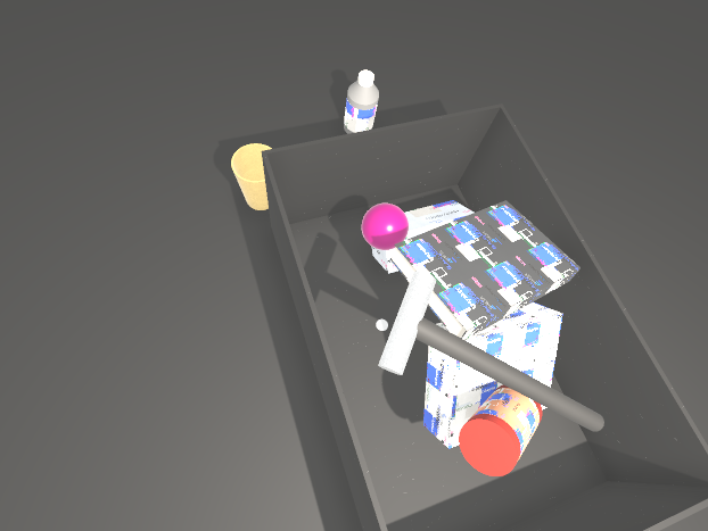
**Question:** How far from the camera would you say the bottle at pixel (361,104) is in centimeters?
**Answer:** 84.4

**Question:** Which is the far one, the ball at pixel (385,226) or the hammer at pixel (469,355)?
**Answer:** ball

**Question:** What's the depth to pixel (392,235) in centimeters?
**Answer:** 65.1

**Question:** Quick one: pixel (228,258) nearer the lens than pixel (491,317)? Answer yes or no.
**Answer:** No.

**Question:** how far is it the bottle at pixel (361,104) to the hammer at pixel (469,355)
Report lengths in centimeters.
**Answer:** 56.0

